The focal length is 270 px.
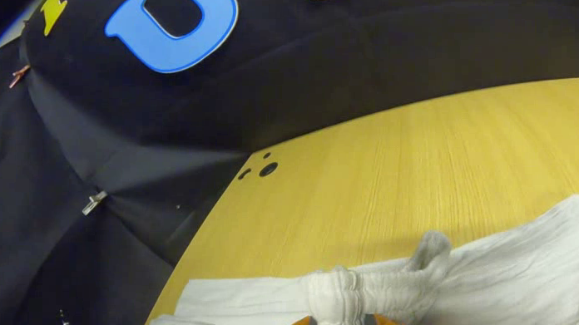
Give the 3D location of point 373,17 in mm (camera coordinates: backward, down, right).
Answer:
(-332, -253, 108)

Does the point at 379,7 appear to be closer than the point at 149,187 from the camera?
Yes

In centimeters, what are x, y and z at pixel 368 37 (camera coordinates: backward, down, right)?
(-36.0, -22.4, 10.8)

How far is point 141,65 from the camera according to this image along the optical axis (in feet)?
1.460

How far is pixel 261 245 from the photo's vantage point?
1.231 feet

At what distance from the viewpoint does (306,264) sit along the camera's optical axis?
292 mm

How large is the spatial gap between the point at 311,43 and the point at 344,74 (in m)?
0.083

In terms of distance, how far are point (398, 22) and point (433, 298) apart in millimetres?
400

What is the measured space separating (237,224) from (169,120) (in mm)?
308

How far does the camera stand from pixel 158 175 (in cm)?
66.2

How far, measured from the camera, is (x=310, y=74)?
44.5 centimetres

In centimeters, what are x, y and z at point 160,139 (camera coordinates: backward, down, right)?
(-58.7, -7.3, -30.8)

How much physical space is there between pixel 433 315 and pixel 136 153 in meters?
0.690

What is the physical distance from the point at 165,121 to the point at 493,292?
2.100ft

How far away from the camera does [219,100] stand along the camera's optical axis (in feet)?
1.716

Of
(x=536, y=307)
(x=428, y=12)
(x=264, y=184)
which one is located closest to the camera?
(x=536, y=307)

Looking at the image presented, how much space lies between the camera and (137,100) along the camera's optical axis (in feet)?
1.632

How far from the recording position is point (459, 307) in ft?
0.418

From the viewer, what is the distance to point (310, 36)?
391 millimetres

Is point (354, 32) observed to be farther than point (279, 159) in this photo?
No

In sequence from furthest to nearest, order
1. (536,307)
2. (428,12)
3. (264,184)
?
(264,184)
(428,12)
(536,307)

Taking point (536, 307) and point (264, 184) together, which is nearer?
point (536, 307)

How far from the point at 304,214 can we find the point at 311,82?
262 mm
